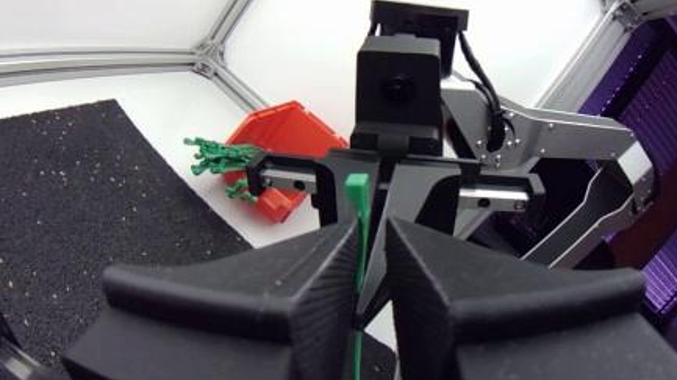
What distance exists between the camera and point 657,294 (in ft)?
6.729

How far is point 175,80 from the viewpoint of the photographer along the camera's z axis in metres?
0.695

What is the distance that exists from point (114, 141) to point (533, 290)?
1.729 ft

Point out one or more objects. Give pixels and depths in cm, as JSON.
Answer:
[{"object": "red box", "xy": [286, 132], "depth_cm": 70.2}]

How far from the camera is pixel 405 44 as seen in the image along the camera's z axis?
17.0cm

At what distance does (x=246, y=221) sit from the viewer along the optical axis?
1.751 ft

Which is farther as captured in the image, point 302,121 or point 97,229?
point 302,121

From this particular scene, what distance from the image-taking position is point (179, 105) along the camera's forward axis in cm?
63.6

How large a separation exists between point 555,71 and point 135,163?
813 mm

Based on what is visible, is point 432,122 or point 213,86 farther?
point 213,86

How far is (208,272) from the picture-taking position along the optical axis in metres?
0.052

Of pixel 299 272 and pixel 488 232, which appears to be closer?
pixel 299 272

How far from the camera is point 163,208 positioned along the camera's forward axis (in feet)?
1.377

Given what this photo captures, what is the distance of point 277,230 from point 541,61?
2.086 feet

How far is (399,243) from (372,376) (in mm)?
412

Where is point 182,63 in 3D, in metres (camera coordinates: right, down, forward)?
(-0.373, -0.279, 0.735)

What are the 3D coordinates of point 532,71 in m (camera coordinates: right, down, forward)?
(0.418, -0.246, 0.650)

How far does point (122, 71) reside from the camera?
0.566 meters
